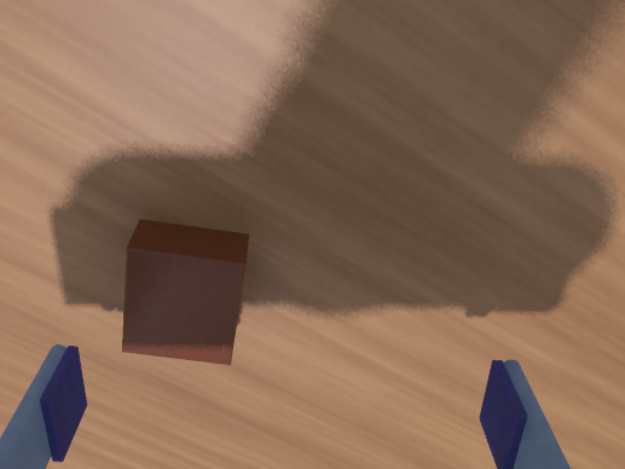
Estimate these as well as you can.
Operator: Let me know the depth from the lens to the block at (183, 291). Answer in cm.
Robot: Close to 14.5 centimetres.
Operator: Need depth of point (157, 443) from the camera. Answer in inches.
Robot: That's 7.5 inches.
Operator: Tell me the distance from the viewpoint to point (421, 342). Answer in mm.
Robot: I'd say 175 millimetres.
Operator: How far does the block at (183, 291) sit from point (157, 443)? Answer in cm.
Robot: About 7.1 centimetres apart.
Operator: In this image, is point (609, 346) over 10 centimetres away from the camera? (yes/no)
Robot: Yes.
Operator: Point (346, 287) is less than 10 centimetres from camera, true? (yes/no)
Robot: No.
